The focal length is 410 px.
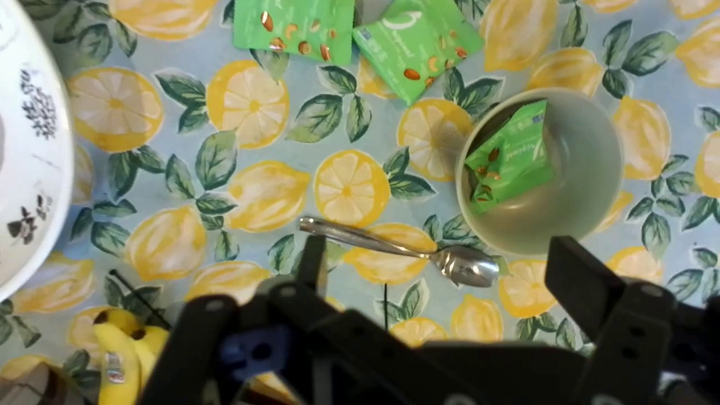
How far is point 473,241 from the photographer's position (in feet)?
1.391

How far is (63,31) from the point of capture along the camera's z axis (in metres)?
0.345

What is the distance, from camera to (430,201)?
41.1 centimetres

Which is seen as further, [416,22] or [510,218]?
[510,218]

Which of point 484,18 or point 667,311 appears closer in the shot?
point 667,311

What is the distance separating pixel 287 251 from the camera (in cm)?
41.3

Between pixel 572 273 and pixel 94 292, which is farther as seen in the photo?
pixel 94 292

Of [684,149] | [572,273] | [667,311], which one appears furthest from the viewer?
[684,149]

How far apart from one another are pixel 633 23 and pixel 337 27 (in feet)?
0.903

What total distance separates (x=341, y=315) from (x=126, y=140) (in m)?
0.354

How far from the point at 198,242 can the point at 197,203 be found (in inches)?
1.53

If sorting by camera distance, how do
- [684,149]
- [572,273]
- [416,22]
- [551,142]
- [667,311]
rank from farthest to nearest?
1. [684,149]
2. [551,142]
3. [416,22]
4. [572,273]
5. [667,311]

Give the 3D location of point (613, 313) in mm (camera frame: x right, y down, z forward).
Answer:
(60, 26, 98)

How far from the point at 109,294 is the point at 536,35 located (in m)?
0.477

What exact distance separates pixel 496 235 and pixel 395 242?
99 millimetres

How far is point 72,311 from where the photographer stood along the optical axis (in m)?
0.409

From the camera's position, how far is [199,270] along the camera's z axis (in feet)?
1.344

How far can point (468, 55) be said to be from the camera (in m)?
0.377

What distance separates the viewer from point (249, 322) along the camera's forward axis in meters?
0.111

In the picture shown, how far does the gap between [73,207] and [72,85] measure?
0.110m

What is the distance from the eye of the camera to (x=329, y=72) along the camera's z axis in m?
0.372

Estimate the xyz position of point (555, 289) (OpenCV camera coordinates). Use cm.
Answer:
(7.3, 3.2, 15.5)

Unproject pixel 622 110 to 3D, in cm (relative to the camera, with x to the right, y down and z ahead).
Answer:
(25.6, -9.1, 40.4)
